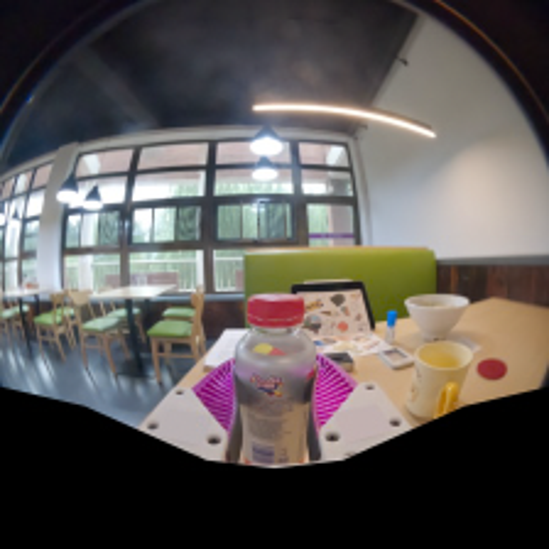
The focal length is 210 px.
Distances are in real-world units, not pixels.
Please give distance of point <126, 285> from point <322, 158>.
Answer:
Close to 3.75 m.
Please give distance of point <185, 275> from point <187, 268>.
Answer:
Close to 0.11 m.
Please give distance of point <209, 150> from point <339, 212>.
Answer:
Close to 2.28 m.
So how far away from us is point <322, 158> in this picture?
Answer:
It's about 3.19 m away.
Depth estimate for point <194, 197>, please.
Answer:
2.82 m or so.
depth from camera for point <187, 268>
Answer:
Looks like 2.83 m.
